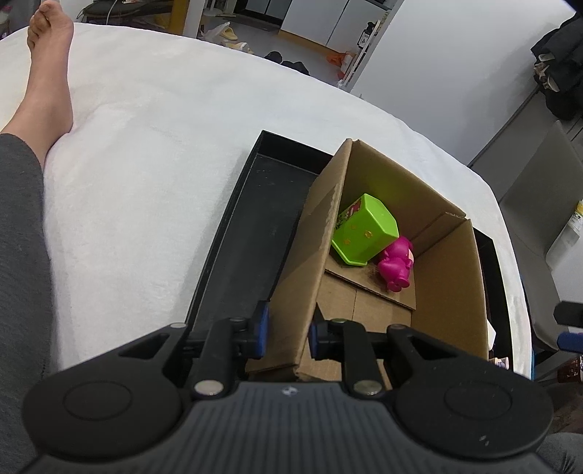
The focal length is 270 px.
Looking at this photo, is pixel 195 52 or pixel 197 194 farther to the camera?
pixel 195 52

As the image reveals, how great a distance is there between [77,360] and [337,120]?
0.515 m

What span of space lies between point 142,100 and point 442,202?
42.2 centimetres

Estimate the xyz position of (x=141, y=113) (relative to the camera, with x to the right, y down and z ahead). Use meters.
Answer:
(-0.209, -0.186, 0.310)

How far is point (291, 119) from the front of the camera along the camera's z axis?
41.2 centimetres

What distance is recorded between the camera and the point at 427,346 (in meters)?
0.078

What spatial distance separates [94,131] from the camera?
0.879 feet

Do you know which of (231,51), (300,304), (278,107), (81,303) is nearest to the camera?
(300,304)

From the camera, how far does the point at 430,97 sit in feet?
3.996

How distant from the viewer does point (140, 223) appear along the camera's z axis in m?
0.227

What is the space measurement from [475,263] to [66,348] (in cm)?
35.4

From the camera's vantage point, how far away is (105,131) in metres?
0.273

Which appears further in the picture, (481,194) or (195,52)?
(481,194)

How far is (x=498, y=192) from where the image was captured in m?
1.112

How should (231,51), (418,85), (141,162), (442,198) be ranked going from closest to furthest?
(442,198) → (141,162) → (231,51) → (418,85)

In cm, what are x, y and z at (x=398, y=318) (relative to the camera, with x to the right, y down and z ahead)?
(10.7, 7.1, 24.4)

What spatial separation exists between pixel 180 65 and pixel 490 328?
0.690m

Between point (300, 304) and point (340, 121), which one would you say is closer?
point (300, 304)

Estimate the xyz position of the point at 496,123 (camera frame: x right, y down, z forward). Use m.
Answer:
(1.250, -0.734, 1.152)

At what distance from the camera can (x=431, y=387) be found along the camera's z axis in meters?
0.055

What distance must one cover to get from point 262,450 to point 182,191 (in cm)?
26.3

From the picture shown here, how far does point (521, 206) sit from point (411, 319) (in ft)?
2.499

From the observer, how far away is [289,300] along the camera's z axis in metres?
0.150
